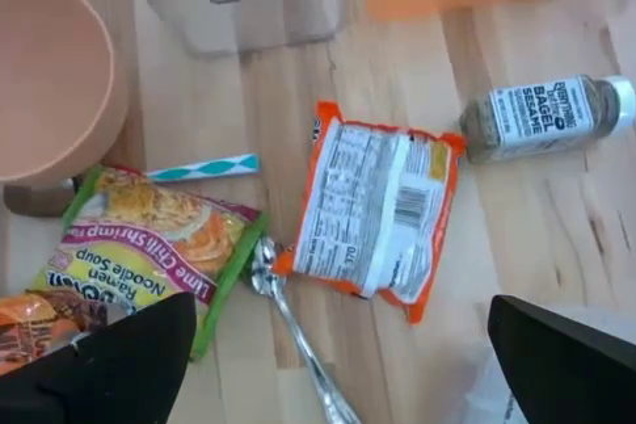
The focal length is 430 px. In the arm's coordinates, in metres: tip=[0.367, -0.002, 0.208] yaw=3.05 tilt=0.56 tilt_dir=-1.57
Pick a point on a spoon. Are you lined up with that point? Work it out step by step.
Spoon: at (304, 343)
Spot straight below the gripper: (338, 321)
Gap right in the picture ≈ -0.026 m
Gap up in the picture ≈ -0.016 m
Picture right, in the arm's axes = (cos(yaw), sin(yaw)) = (cos(3.05), sin(3.05)) = (-0.996, 0.091)
Picture up, in the arm's axes = (-sin(yaw), cos(yaw)) = (-0.091, -0.996)
Move = gap right × picture right + gap up × picture up = -0.026 × (-0.996, 0.091) + (-0.016) × (-0.091, -0.996) = (0.027, 0.014) m
Goal = tip + move = (0.367, -0.002) + (0.027, 0.014) = (0.394, 0.012) m
Length of the move = √(0.027² + 0.014²) = 0.030 m
Lined up (within 0.02 m)? 0.030 ≥ 0.02, so no
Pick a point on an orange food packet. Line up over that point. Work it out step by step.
Orange food packet: at (370, 209)
Spot straight below the gripper: (338, 321)
Gap right in the picture ≈ 0.023 m
Gap up in the picture ≈ 0.076 m
Picture right, in the arm's axes = (cos(yaw), sin(yaw)) = (cos(3.05), sin(3.05)) = (-0.996, 0.091)
Picture up, in the arm's axes = (-sin(yaw), cos(yaw)) = (-0.091, -0.996)
Move = gap right × picture right + gap up × picture up = 0.023 × (-0.996, 0.091) + 0.076 × (-0.091, -0.996) = (-0.030, -0.074) m
Goal = tip + move = (0.367, -0.002) + (-0.030, -0.074) = (0.337, -0.076) m
Length of the move = √((-0.030)² + (-0.074)²) = 0.080 m
Lined up before moving (within 0.02 m)? 0.080 ≥ 0.02, so no
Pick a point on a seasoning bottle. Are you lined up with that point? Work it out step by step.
Seasoning bottle: at (547, 117)
Spot straight below the gripper: (338, 321)
Gap right in the picture ≈ 0.147 m
Gap up in the picture ≈ 0.138 m
Picture right, in the arm's axes = (cos(yaw), sin(yaw)) = (cos(3.05), sin(3.05)) = (-0.996, 0.091)
Picture up, in the arm's axes = (-sin(yaw), cos(yaw)) = (-0.091, -0.996)
Move = gap right × picture right + gap up × picture up = 0.147 × (-0.996, 0.091) + 0.138 × (-0.091, -0.996) = (-0.159, -0.124) m
Goal = tip + move = (0.367, -0.002) + (-0.159, -0.124) = (0.208, -0.126) m
Length of the move = √((-0.159)² + (-0.124)²) = 0.202 m
Lined up (within 0.02 m)? 0.202 ≥ 0.02, so no
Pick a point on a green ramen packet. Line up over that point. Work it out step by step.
Green ramen packet: at (147, 256)
Spot straight below the gripper: (338, 321)
Gap right in the picture ≈ -0.131 m
Gap up in the picture ≈ 0.042 m
Picture right, in the arm's axes = (cos(yaw), sin(yaw)) = (cos(3.05), sin(3.05)) = (-0.996, 0.091)
Picture up, in the arm's axes = (-sin(yaw), cos(yaw)) = (-0.091, -0.996)
Move = gap right × picture right + gap up × picture up = -0.131 × (-0.996, 0.091) + 0.042 × (-0.091, -0.996) = (0.127, -0.054) m
Goal = tip + move = (0.367, -0.002) + (0.127, -0.054) = (0.494, -0.056) m
Length of the move = √(0.127² + (-0.054)²) = 0.138 m
Lined up before moving (within 0.02 m)? 0.138 ≥ 0.02, so no
